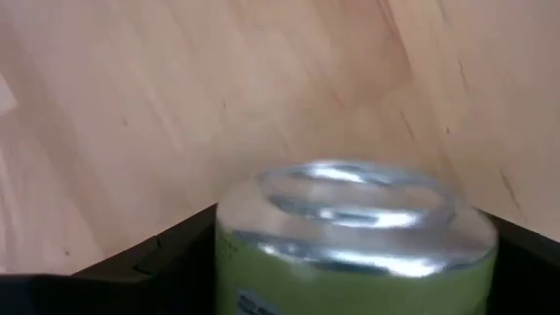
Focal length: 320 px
gripper tip distance to the green can - 4.1 centimetres.
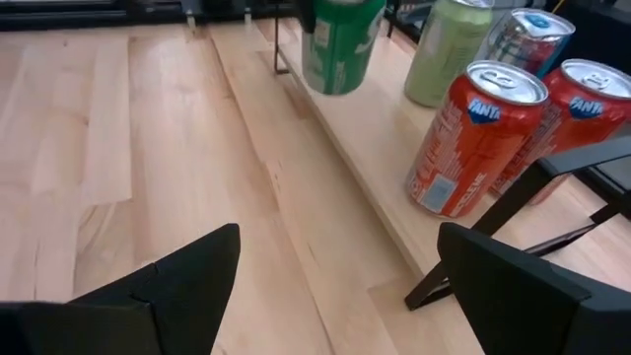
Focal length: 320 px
gripper tip distance to the green aluminium drink can at (340, 40) - 18.5 centimetres.
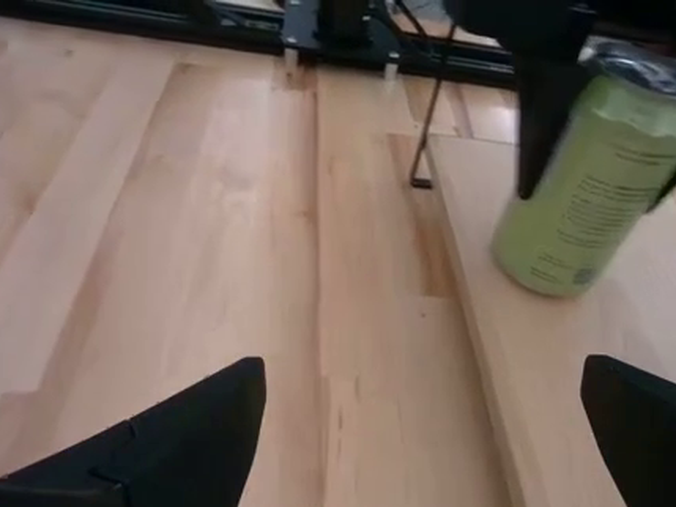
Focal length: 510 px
gripper tip distance to the green can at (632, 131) - 16.7 centimetres.
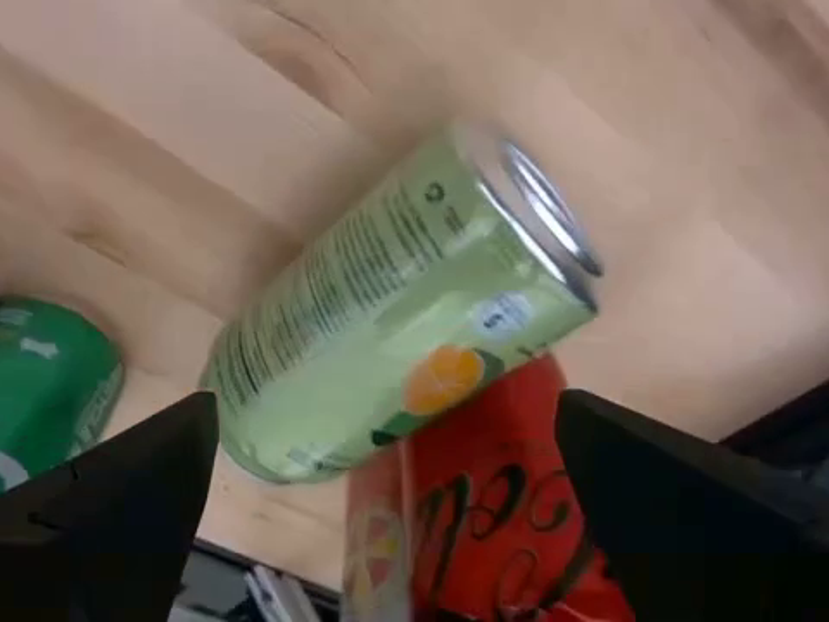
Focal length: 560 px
gripper tip distance to the red can at (508, 564) - 6.7 centimetres.
